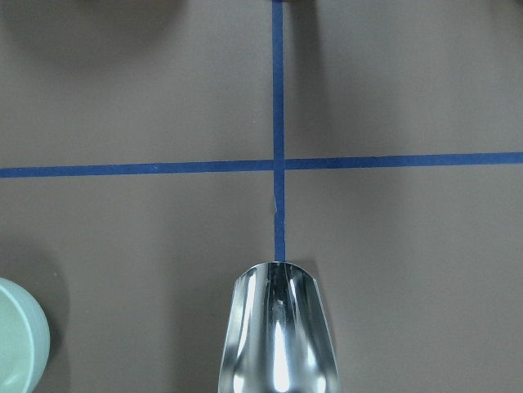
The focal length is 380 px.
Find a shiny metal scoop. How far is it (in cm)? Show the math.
Location: (279, 351)
Edges: (228, 327), (327, 327)
Apparent span = 327 - 228 = 99 px
True span ≈ 8.5 cm
Distance from the camera = focal length * true span / apparent span = 380 * 8.5 / 99 = 32.6 cm
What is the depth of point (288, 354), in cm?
31.4
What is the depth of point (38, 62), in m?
0.384
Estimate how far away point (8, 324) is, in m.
0.363
